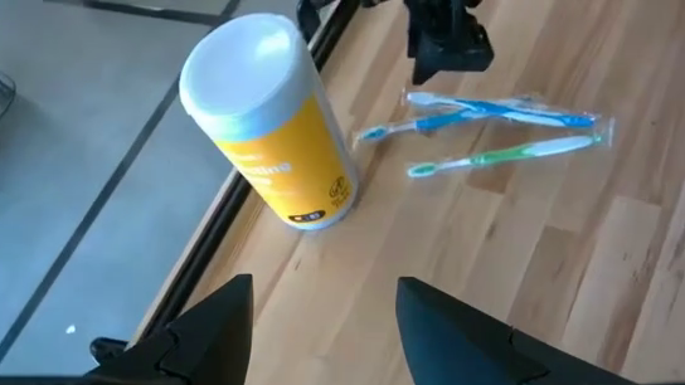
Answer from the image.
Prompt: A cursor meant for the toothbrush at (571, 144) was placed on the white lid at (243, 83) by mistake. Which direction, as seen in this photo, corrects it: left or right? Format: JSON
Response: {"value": "right"}

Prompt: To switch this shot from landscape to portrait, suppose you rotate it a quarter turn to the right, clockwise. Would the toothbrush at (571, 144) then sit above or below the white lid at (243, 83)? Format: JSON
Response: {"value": "below"}

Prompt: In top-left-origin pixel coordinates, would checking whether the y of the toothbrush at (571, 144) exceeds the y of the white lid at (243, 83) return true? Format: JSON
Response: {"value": "yes"}

